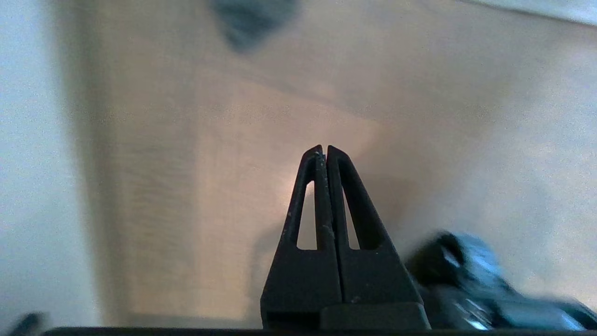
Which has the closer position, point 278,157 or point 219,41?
point 219,41

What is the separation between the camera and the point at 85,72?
1.326 feet

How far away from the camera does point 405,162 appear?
1.695 feet

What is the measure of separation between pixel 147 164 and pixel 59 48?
203mm

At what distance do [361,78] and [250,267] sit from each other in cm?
41.1

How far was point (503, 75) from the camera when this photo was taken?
459 millimetres

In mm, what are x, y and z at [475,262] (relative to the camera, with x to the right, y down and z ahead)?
(275, 142, 472)

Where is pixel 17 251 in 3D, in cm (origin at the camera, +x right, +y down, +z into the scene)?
(-32.9, 9.3, 35.1)

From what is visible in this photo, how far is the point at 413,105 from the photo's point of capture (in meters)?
0.475

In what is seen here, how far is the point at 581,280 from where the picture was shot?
26.14 inches

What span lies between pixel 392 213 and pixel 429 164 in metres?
0.112

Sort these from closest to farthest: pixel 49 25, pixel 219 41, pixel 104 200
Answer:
pixel 49 25, pixel 219 41, pixel 104 200

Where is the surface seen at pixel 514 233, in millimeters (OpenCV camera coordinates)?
(423, 120, 595)

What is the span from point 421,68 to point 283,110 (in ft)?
0.709

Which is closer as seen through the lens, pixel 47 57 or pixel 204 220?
pixel 47 57

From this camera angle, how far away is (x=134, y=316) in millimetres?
645

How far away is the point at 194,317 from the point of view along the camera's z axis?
65.5cm

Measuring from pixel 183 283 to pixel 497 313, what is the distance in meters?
0.548

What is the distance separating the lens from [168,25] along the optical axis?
0.417 meters

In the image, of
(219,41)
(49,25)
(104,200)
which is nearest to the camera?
(49,25)

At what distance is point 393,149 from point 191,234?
0.399m

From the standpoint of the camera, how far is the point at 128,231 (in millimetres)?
569

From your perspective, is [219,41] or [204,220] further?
[204,220]
